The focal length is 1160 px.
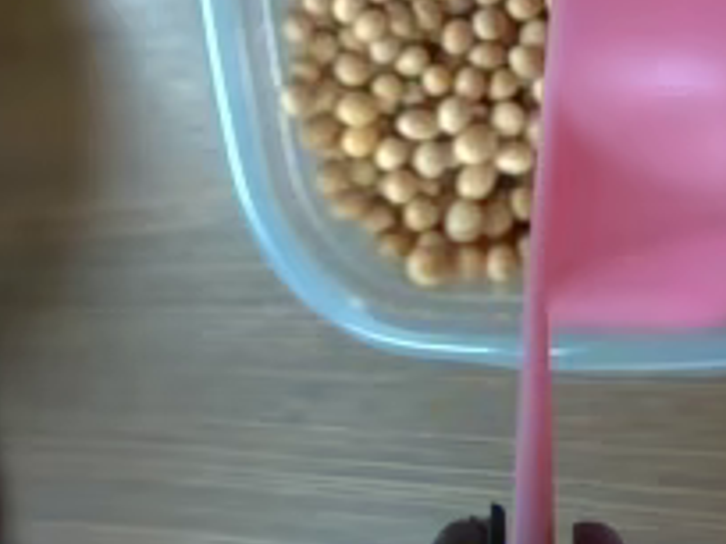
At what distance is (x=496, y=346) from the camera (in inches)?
7.75

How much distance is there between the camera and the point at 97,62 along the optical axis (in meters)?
0.32

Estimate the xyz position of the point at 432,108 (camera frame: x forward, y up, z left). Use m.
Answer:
(0.213, 0.030, -0.013)

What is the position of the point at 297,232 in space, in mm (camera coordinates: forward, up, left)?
(211, 7, 11)

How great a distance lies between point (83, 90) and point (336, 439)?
0.12 m

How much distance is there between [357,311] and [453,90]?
0.143 feet

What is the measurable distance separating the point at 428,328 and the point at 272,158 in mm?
42

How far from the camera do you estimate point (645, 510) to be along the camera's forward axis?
26.7 centimetres

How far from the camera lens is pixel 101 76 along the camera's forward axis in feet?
1.04

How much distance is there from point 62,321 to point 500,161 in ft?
0.57

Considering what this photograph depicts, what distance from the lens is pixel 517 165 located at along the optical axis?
210 mm

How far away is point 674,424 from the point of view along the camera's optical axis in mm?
259

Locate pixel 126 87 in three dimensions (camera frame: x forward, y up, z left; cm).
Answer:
(31.3, 5.0, 6.1)

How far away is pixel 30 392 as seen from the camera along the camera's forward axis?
353 millimetres

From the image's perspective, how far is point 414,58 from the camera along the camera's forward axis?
8.25 inches

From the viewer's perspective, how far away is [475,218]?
21.1cm
